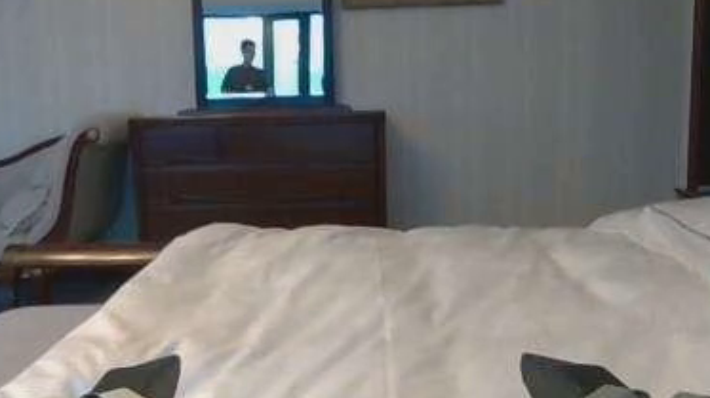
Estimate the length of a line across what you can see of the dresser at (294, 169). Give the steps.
Physical size ≈ 111.6 cm
Opposite edges: (136, 180), (383, 163)
Size in the image = √((383 − 136)² + (180 − 163)²) = 248 px
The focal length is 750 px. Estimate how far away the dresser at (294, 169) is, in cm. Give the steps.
Distance from the camera = focal length × physical size ÷ size in the image = 750 × 111.6 ÷ 248 = 337.5 cm
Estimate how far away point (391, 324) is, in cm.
109.9
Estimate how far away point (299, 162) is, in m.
3.358
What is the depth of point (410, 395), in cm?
85.3
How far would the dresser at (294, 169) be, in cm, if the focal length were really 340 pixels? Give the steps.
Distance from the camera = focal length × physical size ÷ size in the image = 340 × 111.6 ÷ 248 = 153.0 cm
